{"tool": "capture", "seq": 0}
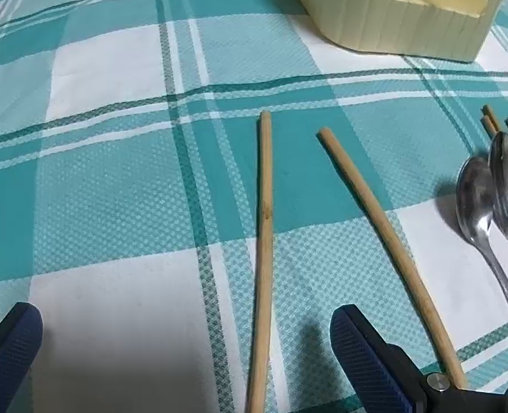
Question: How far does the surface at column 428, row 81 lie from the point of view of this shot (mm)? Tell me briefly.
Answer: It's 216 mm away.

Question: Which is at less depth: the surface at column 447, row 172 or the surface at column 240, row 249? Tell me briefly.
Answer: That's the surface at column 240, row 249.

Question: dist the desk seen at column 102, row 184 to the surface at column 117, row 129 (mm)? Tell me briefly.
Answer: Close to 36 mm.

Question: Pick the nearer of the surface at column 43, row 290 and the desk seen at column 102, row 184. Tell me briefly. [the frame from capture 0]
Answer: Looks like the surface at column 43, row 290.

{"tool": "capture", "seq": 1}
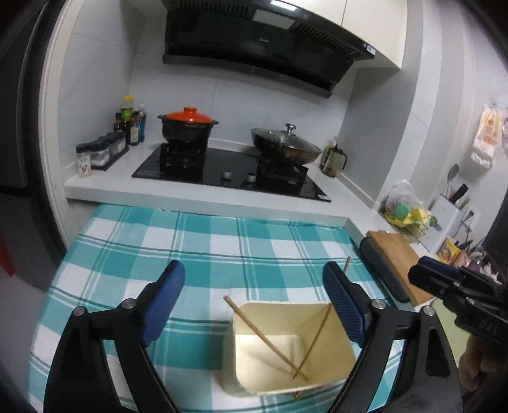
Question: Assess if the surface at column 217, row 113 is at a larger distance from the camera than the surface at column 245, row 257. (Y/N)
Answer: Y.

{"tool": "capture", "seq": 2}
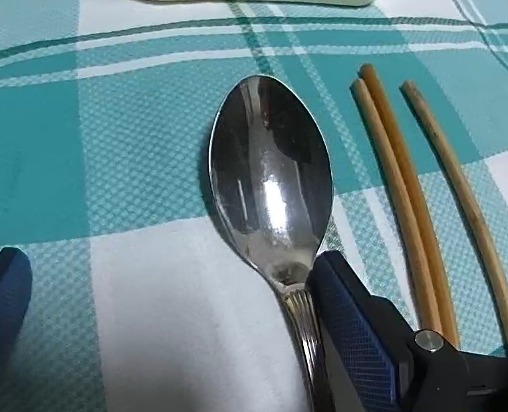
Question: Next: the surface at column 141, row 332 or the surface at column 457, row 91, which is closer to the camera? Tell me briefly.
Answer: Going with the surface at column 141, row 332.

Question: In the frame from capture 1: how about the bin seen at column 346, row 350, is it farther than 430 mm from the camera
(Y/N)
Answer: N.

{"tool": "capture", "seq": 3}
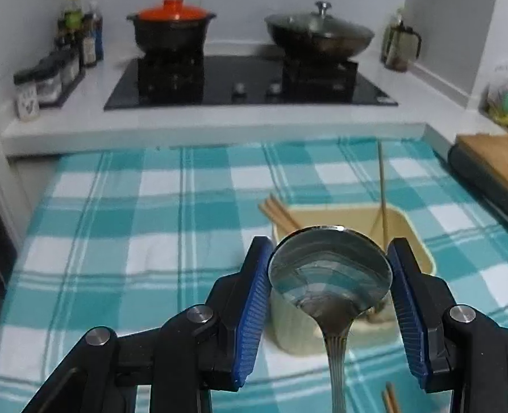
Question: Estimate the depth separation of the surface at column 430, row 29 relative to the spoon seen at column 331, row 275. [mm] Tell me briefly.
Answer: Roughly 879 mm.

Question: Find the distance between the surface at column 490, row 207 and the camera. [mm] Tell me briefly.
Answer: That's 600 mm.

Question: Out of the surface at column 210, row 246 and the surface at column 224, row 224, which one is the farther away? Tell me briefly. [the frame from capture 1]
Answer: The surface at column 224, row 224 is more distant.

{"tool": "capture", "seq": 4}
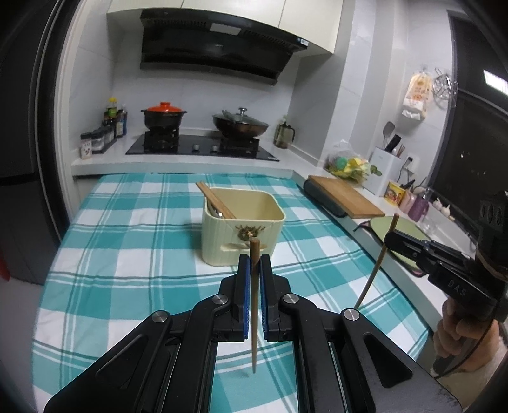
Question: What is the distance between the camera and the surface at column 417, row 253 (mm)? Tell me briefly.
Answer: Estimated at 129 mm.

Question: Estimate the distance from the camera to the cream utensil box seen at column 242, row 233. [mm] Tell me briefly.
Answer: It's 366 mm away.

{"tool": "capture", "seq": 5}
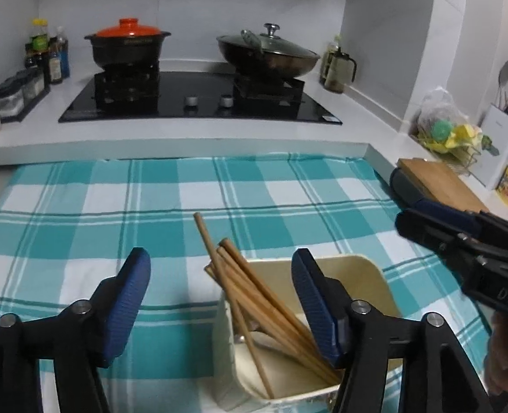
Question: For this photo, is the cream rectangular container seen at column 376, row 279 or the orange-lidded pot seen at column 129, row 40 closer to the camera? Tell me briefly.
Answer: Closer: the cream rectangular container

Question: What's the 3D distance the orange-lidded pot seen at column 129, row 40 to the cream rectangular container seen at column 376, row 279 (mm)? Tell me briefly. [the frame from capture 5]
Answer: approx 703 mm

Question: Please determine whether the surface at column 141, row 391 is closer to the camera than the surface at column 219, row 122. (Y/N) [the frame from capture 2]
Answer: Y.

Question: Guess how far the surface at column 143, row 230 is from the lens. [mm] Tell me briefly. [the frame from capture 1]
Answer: Maybe 449 mm.

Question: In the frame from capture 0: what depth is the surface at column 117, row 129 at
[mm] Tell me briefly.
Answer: 174 mm from the camera.

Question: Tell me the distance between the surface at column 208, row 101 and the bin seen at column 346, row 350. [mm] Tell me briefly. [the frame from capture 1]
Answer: Looks like 1073 mm.

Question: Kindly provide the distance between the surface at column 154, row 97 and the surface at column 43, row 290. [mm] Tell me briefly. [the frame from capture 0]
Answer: The distance is about 121 mm.

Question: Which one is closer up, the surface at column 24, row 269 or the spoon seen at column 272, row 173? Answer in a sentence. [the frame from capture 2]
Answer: The surface at column 24, row 269 is closer to the camera.

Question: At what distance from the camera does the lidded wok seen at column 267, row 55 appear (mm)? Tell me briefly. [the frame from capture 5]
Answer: It's 614 mm away.

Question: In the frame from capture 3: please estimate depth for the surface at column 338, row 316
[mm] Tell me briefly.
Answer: Somewhere near 101 mm.

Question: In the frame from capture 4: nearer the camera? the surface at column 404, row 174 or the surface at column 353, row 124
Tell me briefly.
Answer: That would be the surface at column 404, row 174.

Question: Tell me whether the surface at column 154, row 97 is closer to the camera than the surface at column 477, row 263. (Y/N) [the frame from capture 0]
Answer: N.

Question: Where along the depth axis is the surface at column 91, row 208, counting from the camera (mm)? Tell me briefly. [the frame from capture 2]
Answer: I'd say 121 mm.

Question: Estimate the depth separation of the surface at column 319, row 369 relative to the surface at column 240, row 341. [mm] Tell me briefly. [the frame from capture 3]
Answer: Something like 285 mm.

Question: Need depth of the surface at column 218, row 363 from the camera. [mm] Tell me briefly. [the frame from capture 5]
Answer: About 229 mm.

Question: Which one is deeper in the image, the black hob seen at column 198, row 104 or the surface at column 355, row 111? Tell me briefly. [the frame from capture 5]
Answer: That would be the surface at column 355, row 111.

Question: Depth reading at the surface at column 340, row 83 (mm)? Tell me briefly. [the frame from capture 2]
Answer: Somewhere near 171 mm.

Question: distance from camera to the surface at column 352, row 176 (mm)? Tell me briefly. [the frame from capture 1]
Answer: About 949 mm.

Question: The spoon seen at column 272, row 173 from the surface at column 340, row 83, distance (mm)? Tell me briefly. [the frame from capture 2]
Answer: I'd say 71 mm.

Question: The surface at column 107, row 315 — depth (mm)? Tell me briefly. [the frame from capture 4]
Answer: Roughly 229 mm from the viewpoint.

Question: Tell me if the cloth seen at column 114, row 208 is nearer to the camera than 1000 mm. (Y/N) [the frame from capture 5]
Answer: Y.

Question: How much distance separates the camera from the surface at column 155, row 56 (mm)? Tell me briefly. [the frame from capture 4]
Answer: Roughly 738 mm from the viewpoint.

